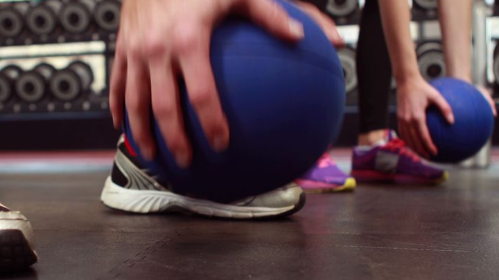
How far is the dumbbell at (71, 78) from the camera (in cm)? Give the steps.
Opposite edges: (48, 81), (93, 81)
Actual size ≈ 27.2 cm
Apparent size = 93 - 48 = 45 px
Focal length ≈ 580 px
Depth = focal length * actual size / apparent size = 580 * 27.2 / 45 = 350.6 cm
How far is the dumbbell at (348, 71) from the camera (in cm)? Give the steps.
Opposite edges: (345, 47), (353, 89)
Actual size ≈ 24.0 cm
Apparent size = sqrt((353 - 345)^2 + (89 - 47)^2) = 43 px
Depth = focal length * actual size / apparent size = 580 * 24.0 / 43 = 323.7 cm
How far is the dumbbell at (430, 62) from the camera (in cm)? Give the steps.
Opposite edges: (430, 40), (430, 79)
Actual size ≈ 21.5 cm
Apparent size = 79 - 40 = 39 px
Depth = focal length * actual size / apparent size = 580 * 21.5 / 39 = 319.7 cm
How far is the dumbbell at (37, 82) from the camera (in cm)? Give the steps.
Opposite edges: (17, 97), (53, 68)
Actual size ≈ 29.0 cm
Apparent size = sqrt((53 - 17)^2 + (97 - 68)^2) = 46 px
Depth = focal length * actual size / apparent size = 580 * 29.0 / 46 = 365.7 cm
